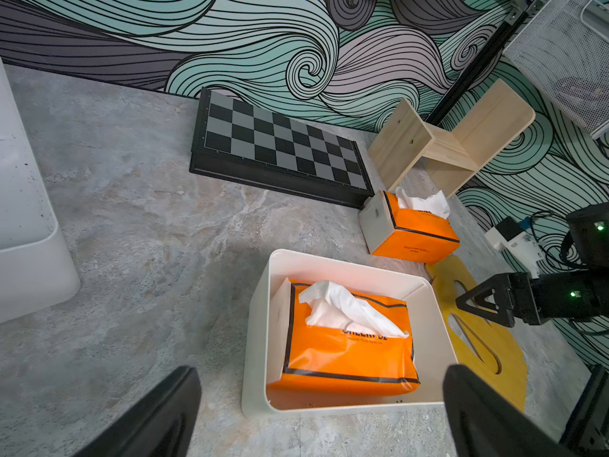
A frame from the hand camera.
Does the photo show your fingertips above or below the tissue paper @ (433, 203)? below
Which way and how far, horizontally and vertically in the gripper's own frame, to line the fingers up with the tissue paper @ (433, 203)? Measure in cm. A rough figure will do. right 20 cm, then down 7 cm
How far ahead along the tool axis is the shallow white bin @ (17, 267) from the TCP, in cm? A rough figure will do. 8 cm
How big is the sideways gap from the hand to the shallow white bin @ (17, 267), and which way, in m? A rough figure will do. left 0.21 m
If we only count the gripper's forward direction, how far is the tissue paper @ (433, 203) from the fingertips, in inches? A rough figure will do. 14 in
